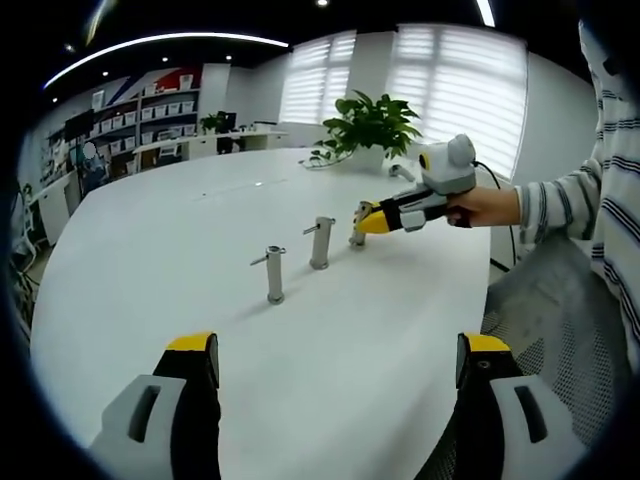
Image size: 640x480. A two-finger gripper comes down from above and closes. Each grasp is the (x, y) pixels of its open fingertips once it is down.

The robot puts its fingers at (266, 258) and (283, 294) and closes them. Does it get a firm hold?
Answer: Yes

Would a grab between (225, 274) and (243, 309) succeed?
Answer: No

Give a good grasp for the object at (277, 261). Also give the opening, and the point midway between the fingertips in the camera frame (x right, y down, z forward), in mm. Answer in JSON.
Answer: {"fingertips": [[234, 294], [300, 261]], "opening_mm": 81, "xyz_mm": [-63, 31, 199]}

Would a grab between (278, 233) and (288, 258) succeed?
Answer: No

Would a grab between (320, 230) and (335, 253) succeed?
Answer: Yes

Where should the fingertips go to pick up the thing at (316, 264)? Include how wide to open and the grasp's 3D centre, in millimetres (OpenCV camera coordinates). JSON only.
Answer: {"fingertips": [[306, 240], [336, 245]], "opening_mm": 37, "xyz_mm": [-16, -2, 260]}

